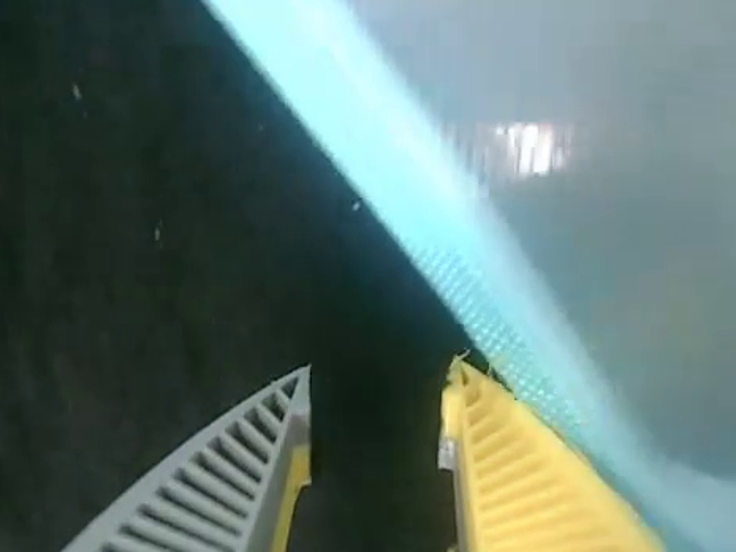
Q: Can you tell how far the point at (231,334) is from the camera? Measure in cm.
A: 13.1 centimeters
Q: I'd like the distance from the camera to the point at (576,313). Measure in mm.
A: 121 millimeters
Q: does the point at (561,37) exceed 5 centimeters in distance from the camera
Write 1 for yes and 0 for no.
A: 1
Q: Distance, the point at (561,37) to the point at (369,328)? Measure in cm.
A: 5.9 centimeters
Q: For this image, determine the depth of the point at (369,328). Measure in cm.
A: 12.9 centimeters
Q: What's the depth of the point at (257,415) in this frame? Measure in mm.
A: 115 millimeters
